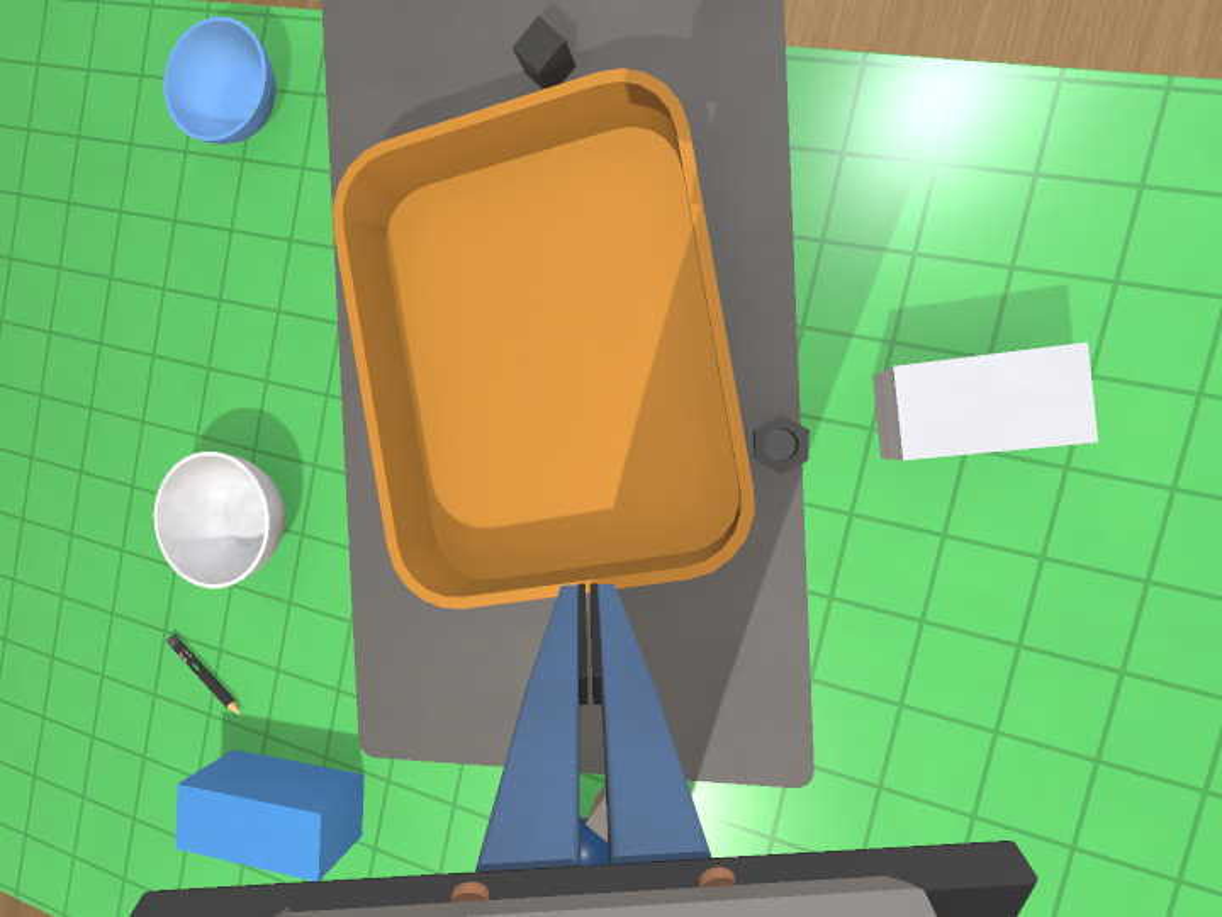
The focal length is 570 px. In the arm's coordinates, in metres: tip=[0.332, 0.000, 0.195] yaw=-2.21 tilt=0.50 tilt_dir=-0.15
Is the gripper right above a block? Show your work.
Block: pixel (986, 403)
Going straight down, the gripper lands at: (671, 505)
Offset right in the picture ~ 0.172 m
Offset up in the picture ~ 0.059 m
Picture right, in the arm's axes = (cos(yaw), sin(yaw)) = (cos(-2.21), sin(-2.21)) = (-0.597, -0.803)
Picture up, in the arm's axes = (-sin(yaw), cos(yaw)) = (0.803, -0.597)
Move = offset right * picture right + offset up * picture up = 0.172 * (-0.597, -0.803) + 0.059 * (0.803, -0.597) = (-0.055, -0.173) m
Goal = tip + move = (0.332, 0.000) + (-0.055, -0.173) = (0.277, -0.173) m
Length of the move = sqrt((-0.055)**2 + (-0.173)**2) = 0.182 m
Lined up (within 0.02 m)? 0.182 >= 0.02, so no
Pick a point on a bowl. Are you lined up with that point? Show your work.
Bowl: pixel (218, 518)
Going straight down, the gripper lands at: (671, 505)
Offset right in the picture ~ -0.356 m
Offset up in the picture ~ -0.010 m
Picture right, in the arm's axes = (cos(yaw), sin(yaw)) = (cos(-2.21), sin(-2.21)) = (-0.597, -0.803)
Picture up, in the arm's axes = (-sin(yaw), cos(yaw)) = (0.803, -0.597)
Move = offset right * picture right + offset up * picture up = -0.356 * (-0.597, -0.803) + (-0.010) * (0.803, -0.597) = (0.205, 0.292) m
Goal = tip + move = (0.332, 0.000) + (0.205, 0.292) = (0.537, 0.292) m
Length of the move = sqrt(0.205**2 + 0.292**2) = 0.357 m
Lined up (within 0.02 m)? 0.357 >= 0.02, so no
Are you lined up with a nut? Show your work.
Nut: pixel (798, 452)
Going straight down, the gripper lands at: (671, 505)
Offset right in the picture ~ 0.079 m
Offset up in the picture ~ 0.034 m
Picture right, in the arm's axes = (cos(yaw), sin(yaw)) = (cos(-2.21), sin(-2.21)) = (-0.597, -0.803)
Picture up, in the arm's axes = (-sin(yaw), cos(yaw)) = (0.803, -0.597)
Move = offset right * picture right + offset up * picture up = 0.079 * (-0.597, -0.803) + 0.034 * (0.803, -0.597) = (-0.020, -0.084) m
Goal = tip + move = (0.332, 0.000) + (-0.020, -0.084) = (0.312, -0.084) m
Length of the move = sqrt((-0.020)**2 + (-0.084)**2) = 0.086 m
Lined up (within 0.02 m)? 0.086 >= 0.02, so no
